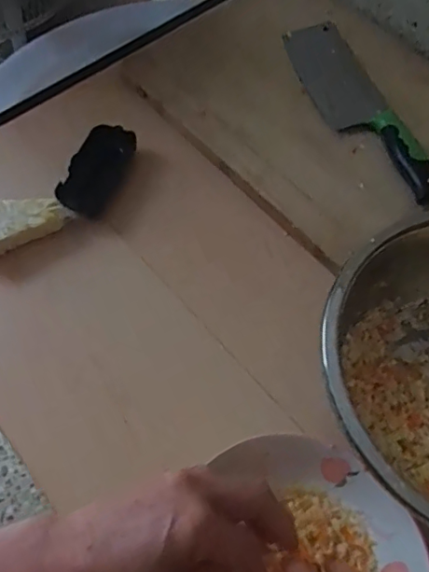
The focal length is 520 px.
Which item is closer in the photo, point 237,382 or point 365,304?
point 365,304

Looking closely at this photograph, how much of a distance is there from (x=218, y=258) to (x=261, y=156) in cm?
12.1

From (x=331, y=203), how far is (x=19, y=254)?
1.039ft

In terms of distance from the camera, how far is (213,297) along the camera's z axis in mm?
560

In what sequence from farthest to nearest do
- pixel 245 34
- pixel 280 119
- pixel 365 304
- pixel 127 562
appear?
pixel 245 34 > pixel 280 119 > pixel 365 304 > pixel 127 562

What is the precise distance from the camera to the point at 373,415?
0.427 m

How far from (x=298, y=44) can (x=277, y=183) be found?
0.212 m

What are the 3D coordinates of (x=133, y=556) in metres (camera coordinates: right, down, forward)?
(-0.043, 0.145, 0.279)

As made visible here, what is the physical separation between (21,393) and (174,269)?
0.642 feet

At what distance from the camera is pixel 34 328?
50.7 cm

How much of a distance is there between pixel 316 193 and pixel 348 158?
5.9cm

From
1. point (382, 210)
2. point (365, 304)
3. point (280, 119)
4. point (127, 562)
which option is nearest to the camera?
point (127, 562)

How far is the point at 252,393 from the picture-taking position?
1.939 feet

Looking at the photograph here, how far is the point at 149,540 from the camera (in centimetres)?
28.1

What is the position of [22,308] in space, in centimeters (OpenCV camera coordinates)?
(-18.3, 2.1, 49.7)

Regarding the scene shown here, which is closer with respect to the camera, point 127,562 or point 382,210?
point 127,562

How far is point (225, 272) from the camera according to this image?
0.551 m

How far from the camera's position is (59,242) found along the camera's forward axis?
0.524 metres

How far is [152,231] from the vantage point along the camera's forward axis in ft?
1.754

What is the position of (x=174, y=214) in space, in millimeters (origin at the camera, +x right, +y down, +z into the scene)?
(-41, -74, 542)

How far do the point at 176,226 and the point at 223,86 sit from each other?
0.186 meters

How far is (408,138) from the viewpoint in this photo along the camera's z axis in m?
0.545

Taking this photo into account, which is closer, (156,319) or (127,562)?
(127,562)
